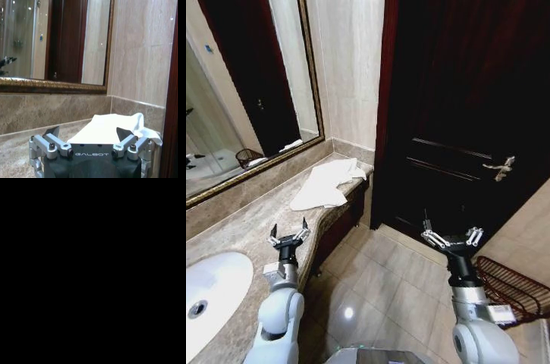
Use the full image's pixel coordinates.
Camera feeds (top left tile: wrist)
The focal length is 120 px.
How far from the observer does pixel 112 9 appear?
850 millimetres

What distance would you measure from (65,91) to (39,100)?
0.460ft

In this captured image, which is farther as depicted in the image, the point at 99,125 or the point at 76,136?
the point at 99,125

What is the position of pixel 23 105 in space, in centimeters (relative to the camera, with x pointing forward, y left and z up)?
(48.7, 27.5, -5.3)

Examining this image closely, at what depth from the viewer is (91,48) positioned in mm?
1128

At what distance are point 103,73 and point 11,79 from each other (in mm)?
603

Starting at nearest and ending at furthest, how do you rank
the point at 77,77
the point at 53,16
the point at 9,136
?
the point at 9,136 → the point at 77,77 → the point at 53,16

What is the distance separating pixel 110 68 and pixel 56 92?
0.511 m

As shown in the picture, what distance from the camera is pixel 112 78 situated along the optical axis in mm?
970

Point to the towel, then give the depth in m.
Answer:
[110,128], 0.576 m

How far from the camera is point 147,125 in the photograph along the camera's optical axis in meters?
0.763

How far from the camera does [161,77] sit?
748mm

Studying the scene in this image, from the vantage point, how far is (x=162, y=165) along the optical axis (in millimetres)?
697

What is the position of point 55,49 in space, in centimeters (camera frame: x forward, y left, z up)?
(166.1, 46.5, 41.2)

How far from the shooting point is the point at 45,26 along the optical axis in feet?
5.571

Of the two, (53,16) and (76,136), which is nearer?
(76,136)

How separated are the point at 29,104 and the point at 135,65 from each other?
27.45 inches

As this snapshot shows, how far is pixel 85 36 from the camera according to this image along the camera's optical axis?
1183 mm
